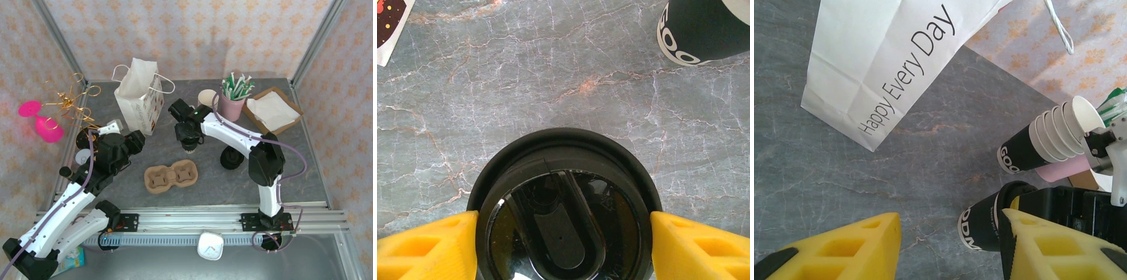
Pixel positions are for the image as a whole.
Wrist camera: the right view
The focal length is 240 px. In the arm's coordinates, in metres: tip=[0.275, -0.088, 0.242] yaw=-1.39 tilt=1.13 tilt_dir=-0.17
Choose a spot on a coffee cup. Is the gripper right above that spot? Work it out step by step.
Coffee cup: pixel (980, 228)
Where the gripper would land: (825, 261)
Error right in the picture ≈ 0.166 m
Error up in the picture ≈ 0.042 m
Picture right, in the arm's axes = (cos(yaw), sin(yaw)) = (cos(-1.39), sin(-1.39)) = (0.180, -0.984)
Picture up, in the arm's axes = (-sin(yaw), cos(yaw)) = (0.984, 0.180)
Move = error right × picture right + error up × picture up = 0.166 × (0.180, -0.984) + 0.042 × (0.984, 0.180) = (0.071, -0.156) m
Target = tip + move = (0.275, -0.088) + (0.071, -0.156) = (0.346, -0.244) m
Distance to move = √(0.071² + (-0.156)²) = 0.171 m
Lined up (within 0.02 m)? 0.171 ≥ 0.02, so no
